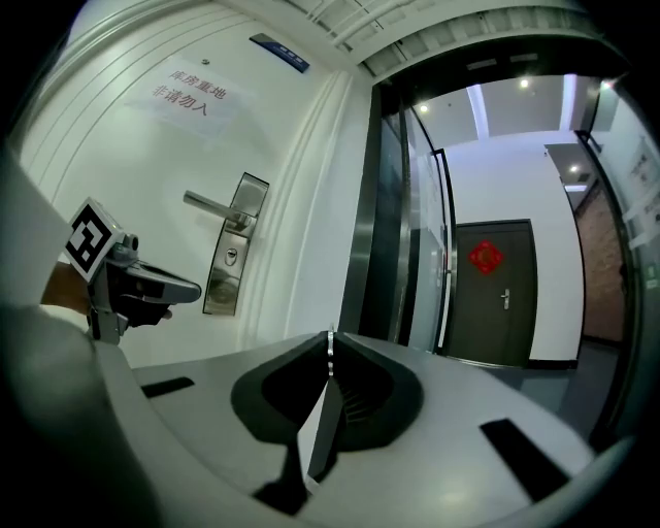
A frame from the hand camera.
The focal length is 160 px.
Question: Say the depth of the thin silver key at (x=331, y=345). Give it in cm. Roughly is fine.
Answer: Roughly 10 centimetres.

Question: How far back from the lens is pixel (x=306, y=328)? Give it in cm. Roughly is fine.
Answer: Roughly 39 centimetres.

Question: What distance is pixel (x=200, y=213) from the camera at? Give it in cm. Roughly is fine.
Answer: Roughly 27 centimetres.

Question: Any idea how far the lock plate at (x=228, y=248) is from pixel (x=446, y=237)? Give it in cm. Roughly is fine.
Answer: Roughly 134 centimetres.

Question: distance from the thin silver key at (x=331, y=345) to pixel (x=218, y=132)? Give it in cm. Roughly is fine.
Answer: Roughly 50 centimetres.

